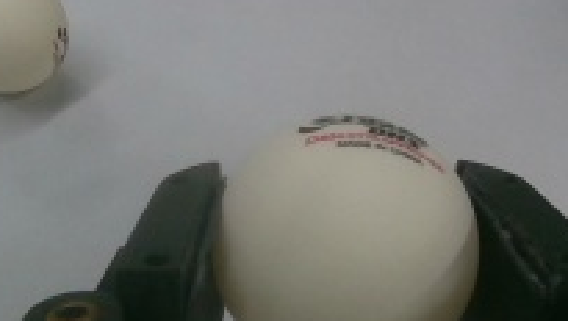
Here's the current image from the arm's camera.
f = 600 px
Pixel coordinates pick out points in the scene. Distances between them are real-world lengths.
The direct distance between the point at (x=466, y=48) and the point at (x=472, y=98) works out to 3cm.
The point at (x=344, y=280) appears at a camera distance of 7cm.
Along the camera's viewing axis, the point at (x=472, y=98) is 25cm out.
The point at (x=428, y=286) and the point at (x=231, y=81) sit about 17cm from each other.
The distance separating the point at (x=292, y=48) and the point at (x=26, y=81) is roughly 10cm.
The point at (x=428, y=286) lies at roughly 7cm from the camera.
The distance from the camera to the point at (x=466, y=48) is 27cm.
